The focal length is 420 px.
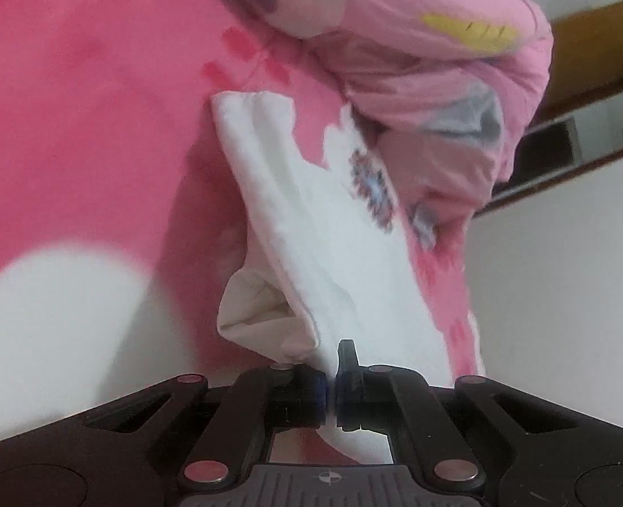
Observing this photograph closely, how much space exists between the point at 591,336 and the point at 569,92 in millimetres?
1795

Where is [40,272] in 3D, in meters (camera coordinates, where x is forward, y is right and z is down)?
(0.134, -0.101, 0.007)

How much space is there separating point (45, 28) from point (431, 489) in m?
0.240

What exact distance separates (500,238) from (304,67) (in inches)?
69.90

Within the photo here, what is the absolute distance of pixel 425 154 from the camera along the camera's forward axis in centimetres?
62.1

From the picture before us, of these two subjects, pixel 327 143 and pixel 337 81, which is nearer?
pixel 327 143

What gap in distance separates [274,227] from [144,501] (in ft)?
0.402

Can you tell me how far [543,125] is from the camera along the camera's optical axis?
102.24 inches

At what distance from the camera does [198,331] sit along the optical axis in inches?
7.86

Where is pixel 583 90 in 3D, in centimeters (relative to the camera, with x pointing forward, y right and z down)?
(229.9, 182.8, -111.7)

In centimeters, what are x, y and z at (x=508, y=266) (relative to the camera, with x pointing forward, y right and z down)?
(186.6, 93.1, 6.1)

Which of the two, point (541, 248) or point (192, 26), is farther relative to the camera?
point (541, 248)

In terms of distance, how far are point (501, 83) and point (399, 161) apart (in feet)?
1.034

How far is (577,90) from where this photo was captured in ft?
7.563

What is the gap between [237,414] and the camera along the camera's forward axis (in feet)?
0.270

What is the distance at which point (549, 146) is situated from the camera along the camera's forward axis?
2757 mm

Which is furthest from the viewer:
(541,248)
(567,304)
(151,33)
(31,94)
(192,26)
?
(541,248)

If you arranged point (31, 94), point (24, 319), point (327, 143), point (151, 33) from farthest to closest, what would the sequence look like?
1. point (327, 143)
2. point (151, 33)
3. point (31, 94)
4. point (24, 319)

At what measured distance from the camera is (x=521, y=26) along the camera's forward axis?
0.539 m

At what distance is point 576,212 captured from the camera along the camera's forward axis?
180.7cm

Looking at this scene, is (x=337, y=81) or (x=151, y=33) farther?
(x=337, y=81)

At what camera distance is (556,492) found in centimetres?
5.1

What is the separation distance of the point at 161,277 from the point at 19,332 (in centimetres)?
8.0
